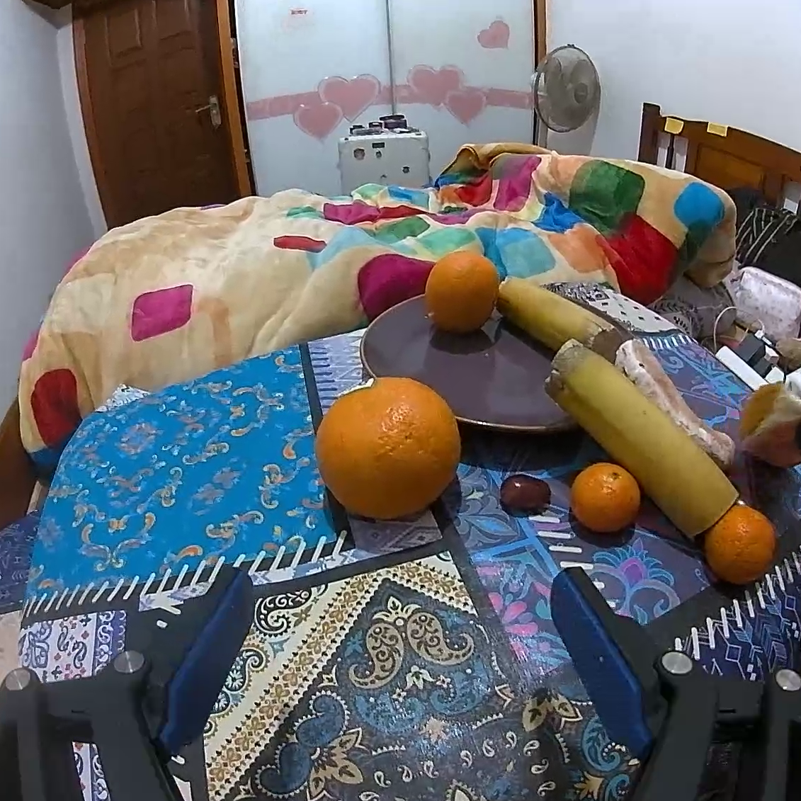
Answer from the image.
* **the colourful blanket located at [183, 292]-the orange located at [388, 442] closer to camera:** The orange.
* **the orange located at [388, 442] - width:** 6 cm.
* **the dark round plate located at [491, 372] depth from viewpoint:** 28 cm.
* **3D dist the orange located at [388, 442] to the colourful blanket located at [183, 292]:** 48 cm.
